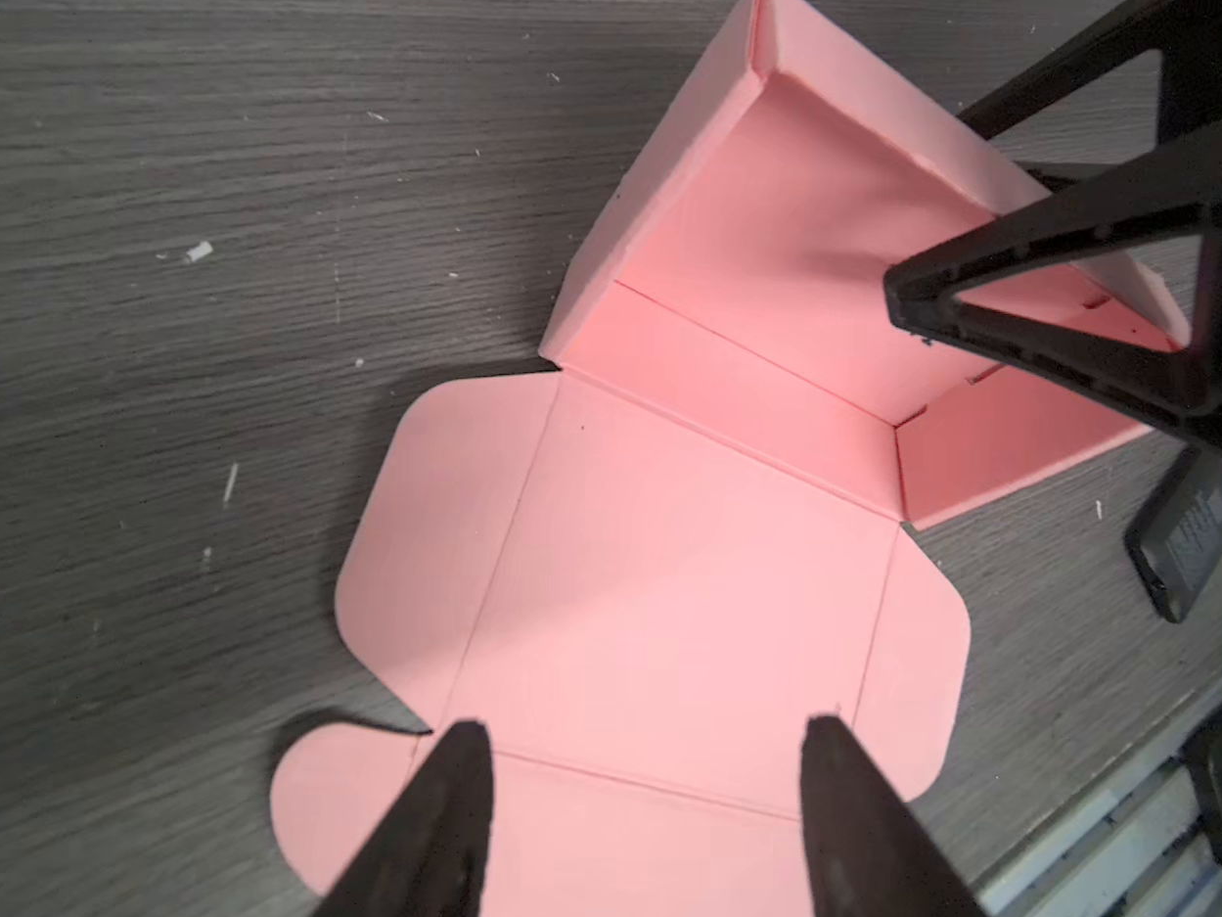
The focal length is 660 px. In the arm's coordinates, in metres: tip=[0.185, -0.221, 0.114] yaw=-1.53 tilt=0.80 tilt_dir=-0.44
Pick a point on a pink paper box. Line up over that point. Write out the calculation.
Pink paper box: pixel (639, 575)
Spot straight below the gripper: (477, 655)
Gap right in the image: about 0.049 m
Gap up in the image: about 0.020 m
Image right, in the arm's axes = (cos(yaw), sin(yaw)) = (cos(-1.53), sin(-1.53)) = (0.041, -0.999)
Image up, in the arm's axes = (-sin(yaw), cos(yaw)) = (0.999, 0.041)
Move = gap right * image right + gap up * image up = 0.049 * (0.041, -0.999) + 0.020 * (0.999, 0.041) = (0.022, -0.048) m
Goal = tip + move = (0.185, -0.221) + (0.022, -0.048) = (0.207, -0.269) m
Distance to move = sqrt(0.022^2 + (-0.048)^2) = 0.053 m
Lined up already (within 0.02 m)? 0.053 >= 0.02, so no
